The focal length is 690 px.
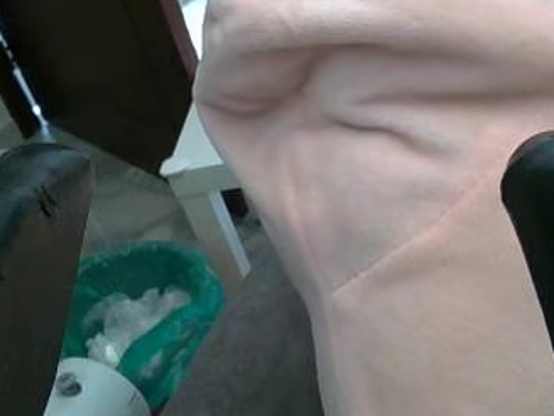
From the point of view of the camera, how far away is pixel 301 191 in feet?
0.74

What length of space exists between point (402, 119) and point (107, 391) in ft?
1.69

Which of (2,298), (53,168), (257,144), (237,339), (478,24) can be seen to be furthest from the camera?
(237,339)

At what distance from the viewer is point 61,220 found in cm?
9.0

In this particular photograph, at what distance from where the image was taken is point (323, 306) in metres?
0.22

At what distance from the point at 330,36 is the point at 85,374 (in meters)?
0.53

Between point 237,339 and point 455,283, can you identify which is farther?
point 237,339

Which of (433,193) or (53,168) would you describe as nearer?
(53,168)

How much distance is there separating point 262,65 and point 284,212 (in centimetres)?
4.9

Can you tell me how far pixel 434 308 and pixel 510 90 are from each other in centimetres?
6.7

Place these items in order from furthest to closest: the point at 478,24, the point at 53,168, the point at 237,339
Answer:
the point at 237,339 > the point at 478,24 > the point at 53,168

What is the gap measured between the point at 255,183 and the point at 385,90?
2.25 inches

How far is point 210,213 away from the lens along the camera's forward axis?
1056 millimetres

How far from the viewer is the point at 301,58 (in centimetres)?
21.2

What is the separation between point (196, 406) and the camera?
386mm

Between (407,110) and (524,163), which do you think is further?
(407,110)

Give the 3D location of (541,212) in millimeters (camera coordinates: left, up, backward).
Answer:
(-36, 0, -95)

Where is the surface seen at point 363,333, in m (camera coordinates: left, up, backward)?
(-0.026, -0.037, -0.212)

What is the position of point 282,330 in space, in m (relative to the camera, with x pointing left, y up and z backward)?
(-0.003, -0.069, -0.406)

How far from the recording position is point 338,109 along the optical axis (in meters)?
0.21

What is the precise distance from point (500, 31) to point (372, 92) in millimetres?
41

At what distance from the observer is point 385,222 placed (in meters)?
0.21

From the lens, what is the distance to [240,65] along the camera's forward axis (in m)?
0.22
